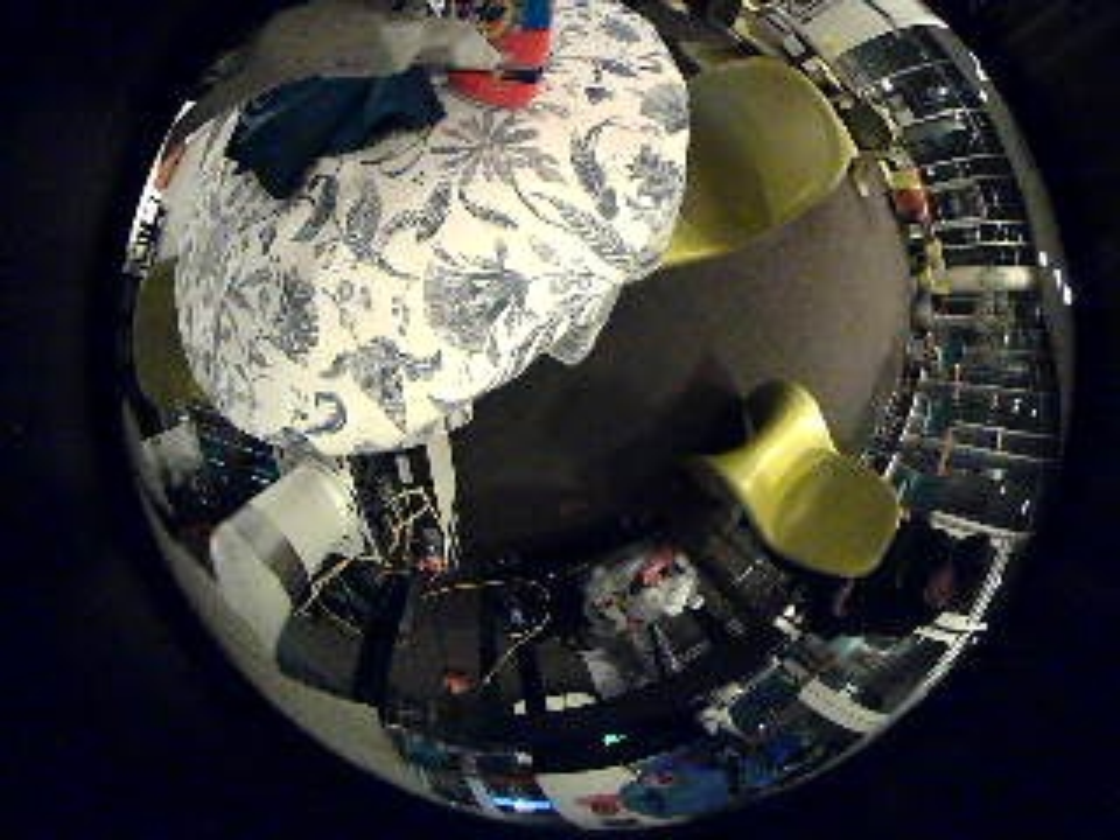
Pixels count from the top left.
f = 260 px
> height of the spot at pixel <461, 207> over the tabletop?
0.000 m.
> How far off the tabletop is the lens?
0.227 m.
